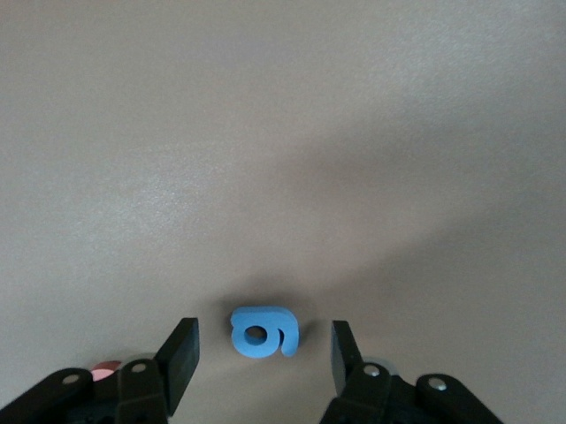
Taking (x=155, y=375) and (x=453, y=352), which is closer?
(x=155, y=375)

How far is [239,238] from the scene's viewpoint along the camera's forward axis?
0.17 m

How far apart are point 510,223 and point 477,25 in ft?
0.31

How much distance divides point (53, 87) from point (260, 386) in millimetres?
183

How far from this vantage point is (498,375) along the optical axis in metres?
0.17

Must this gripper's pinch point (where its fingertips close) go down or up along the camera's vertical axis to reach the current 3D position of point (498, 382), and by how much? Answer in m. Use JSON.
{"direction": "down", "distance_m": 0.023}

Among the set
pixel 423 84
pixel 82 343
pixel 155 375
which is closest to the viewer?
pixel 155 375

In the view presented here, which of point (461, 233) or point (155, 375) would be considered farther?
point (461, 233)

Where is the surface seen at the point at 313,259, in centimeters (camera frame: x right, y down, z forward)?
(1.4, 2.2, 17.0)

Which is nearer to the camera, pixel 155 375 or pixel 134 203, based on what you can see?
pixel 155 375

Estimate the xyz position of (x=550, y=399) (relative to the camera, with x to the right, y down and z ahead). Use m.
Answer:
(0.134, 0.093, 0.172)

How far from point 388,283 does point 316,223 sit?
0.05m

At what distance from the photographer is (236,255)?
171 mm

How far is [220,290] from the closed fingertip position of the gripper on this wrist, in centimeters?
3.5

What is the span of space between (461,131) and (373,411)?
0.13 m

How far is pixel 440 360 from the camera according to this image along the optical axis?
17.2cm

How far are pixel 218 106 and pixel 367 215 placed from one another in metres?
0.09

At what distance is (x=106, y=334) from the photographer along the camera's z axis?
0.18 metres

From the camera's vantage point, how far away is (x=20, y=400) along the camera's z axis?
0.10 m

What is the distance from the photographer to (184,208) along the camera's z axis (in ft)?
0.56

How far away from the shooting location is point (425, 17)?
155 mm

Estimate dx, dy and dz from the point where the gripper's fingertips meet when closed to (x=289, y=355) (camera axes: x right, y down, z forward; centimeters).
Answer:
(1.2, 0.6, 0.3)

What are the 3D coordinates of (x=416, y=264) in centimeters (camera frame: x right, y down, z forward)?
(6.4, 2.4, 16.8)

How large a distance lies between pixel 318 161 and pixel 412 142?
0.04 metres

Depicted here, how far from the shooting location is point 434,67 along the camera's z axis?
15.8 centimetres

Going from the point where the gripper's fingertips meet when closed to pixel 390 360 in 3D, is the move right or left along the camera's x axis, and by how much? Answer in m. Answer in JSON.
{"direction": "right", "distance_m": 0.064}

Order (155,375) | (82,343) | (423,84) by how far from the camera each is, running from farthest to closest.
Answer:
(82,343) → (423,84) → (155,375)
